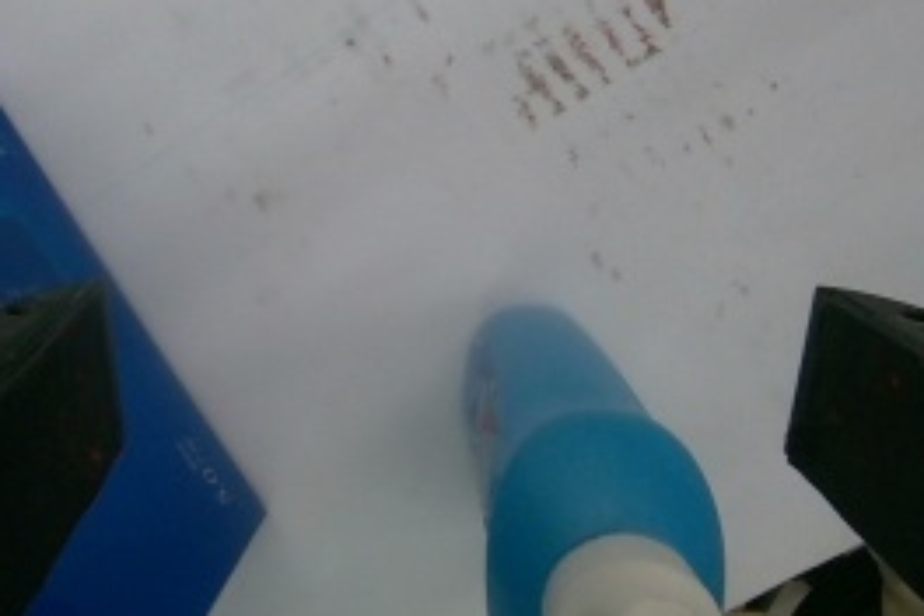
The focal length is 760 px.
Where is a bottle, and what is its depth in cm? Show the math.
Pixel: (600, 502)
Opposite edges: (483, 510), (705, 484)
Apparent size = sqrt((705 - 483)^2 + (510 - 484)^2) = 224 px
Physical size: about 4.7 cm
Depth = focal length * physical size / apparent size = 760 * 4.7 / 224 = 15.9 cm
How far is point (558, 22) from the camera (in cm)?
30.4
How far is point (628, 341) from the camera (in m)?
0.317
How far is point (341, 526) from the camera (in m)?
0.330
